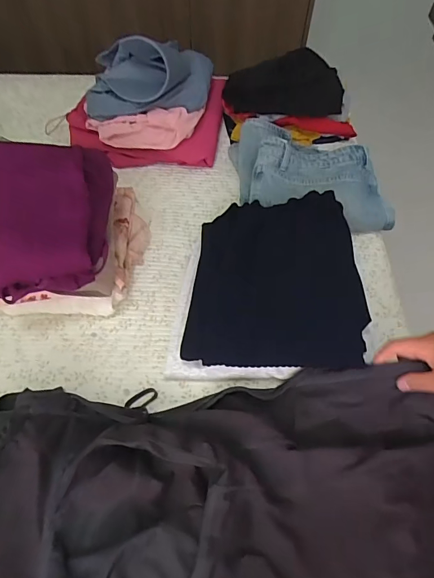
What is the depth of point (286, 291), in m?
0.591
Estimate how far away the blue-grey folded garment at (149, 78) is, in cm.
80.1
